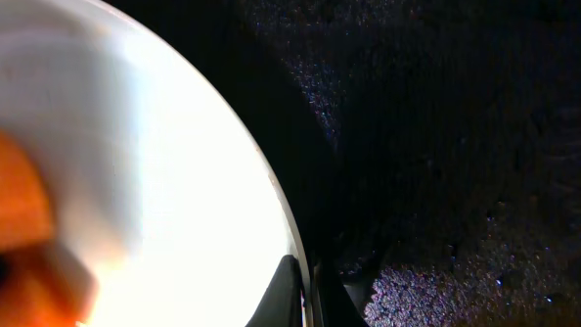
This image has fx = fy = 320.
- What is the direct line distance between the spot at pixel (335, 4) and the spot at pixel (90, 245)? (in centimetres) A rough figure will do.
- approx. 12 cm
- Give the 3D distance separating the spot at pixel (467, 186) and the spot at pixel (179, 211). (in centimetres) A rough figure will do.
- approx. 9 cm
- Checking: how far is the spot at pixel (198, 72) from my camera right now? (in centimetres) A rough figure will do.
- approx. 9 cm
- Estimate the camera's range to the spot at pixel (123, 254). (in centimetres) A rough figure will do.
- approx. 12 cm
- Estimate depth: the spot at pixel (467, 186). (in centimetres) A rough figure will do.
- approx. 9 cm
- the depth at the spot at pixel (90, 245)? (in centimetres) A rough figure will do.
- approx. 12 cm
